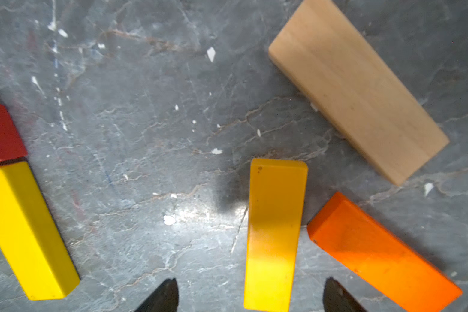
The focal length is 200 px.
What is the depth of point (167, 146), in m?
0.12
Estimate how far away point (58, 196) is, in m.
0.14
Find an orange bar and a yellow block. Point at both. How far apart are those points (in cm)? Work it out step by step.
Orange bar: at (345, 231), depth ≈ 11.2 cm
Yellow block: at (277, 177), depth ≈ 10.4 cm
Offset across the image ≈ 4.8 cm
Depth offset = 11.2 − 10.4 = 0.8 cm
Distance = √(offset across the image² + depth offset²) = √(4.8² + 0.8²) = 4.9 cm
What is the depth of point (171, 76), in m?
0.11
